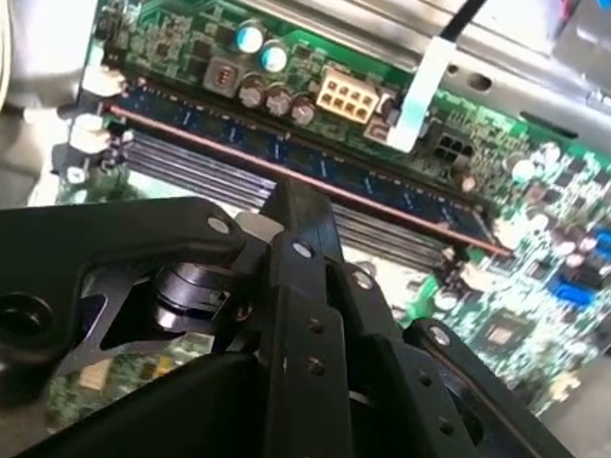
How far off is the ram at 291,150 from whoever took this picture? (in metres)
~0.185 metres
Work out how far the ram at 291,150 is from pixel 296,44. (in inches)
~1.4 inches
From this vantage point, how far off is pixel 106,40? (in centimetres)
~18.1 centimetres
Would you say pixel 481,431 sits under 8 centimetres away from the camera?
no
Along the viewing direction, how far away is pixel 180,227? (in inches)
~4.1 inches
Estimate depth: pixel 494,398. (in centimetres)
~10.4 centimetres
